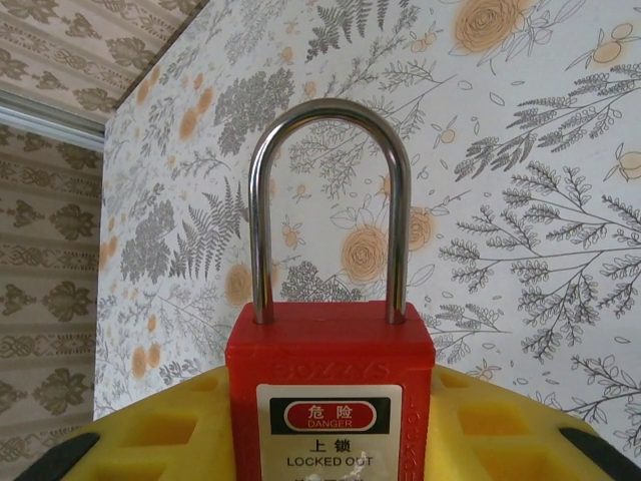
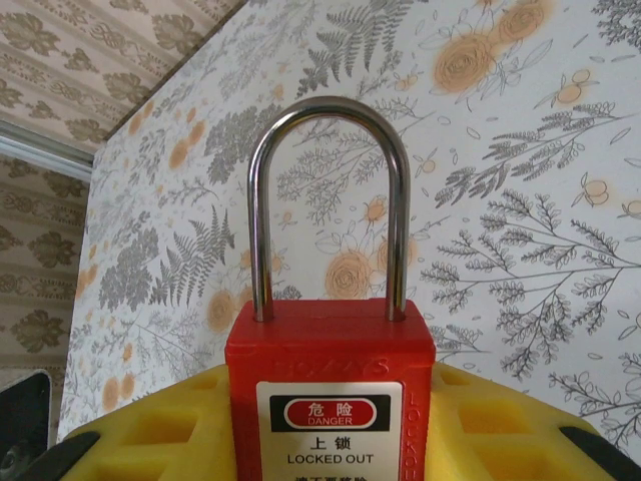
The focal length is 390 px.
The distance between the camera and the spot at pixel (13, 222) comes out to 0.643 metres.
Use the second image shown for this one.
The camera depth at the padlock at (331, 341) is 0.073 metres.
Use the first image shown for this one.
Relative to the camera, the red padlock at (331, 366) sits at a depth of 0.072 metres.
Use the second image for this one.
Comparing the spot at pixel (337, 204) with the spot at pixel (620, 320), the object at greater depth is the spot at pixel (337, 204).
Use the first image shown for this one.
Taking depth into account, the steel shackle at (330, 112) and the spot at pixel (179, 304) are 0.418 metres apart.
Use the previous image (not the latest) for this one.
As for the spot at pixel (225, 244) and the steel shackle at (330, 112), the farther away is the spot at pixel (225, 244).
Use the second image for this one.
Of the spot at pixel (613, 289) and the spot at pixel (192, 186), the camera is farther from the spot at pixel (192, 186).
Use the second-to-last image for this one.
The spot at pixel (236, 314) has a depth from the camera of 0.370 metres.
